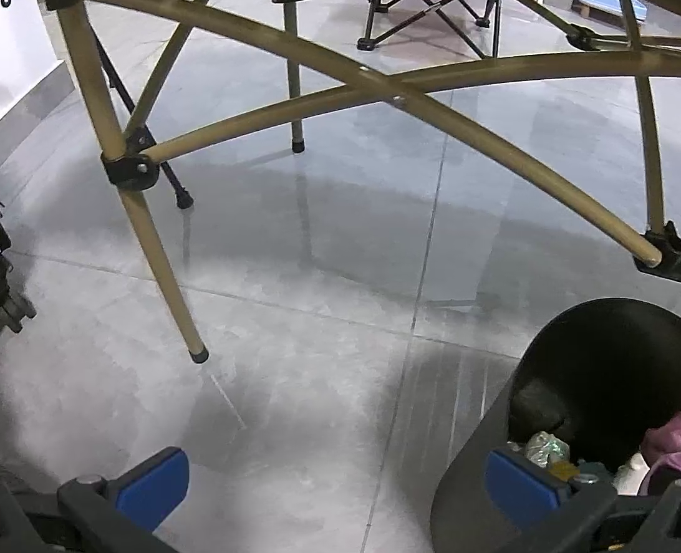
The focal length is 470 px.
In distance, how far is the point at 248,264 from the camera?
0.656 meters

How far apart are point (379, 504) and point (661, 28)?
2.462 meters

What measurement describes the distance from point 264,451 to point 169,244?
35.8 centimetres

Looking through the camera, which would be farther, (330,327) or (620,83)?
(620,83)

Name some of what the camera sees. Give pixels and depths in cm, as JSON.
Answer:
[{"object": "grey tile floor", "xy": [279, 271], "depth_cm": 64.7}]

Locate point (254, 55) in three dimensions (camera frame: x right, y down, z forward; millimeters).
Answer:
(-211, -562, 1066)

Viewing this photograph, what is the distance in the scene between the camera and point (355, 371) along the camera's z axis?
554mm

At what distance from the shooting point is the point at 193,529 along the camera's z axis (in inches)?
17.06

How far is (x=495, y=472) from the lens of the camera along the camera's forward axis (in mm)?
123

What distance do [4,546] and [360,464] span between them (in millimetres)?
466

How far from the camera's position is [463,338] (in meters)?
0.581

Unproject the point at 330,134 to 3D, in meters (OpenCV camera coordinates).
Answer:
(-0.019, -0.265, 0.844)

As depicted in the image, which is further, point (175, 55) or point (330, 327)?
point (330, 327)

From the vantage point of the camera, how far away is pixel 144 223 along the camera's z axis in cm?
37.0

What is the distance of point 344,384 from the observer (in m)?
0.543

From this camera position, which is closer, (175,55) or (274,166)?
(175,55)

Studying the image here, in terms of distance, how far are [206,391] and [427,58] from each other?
0.940m

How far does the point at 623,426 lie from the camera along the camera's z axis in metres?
0.369
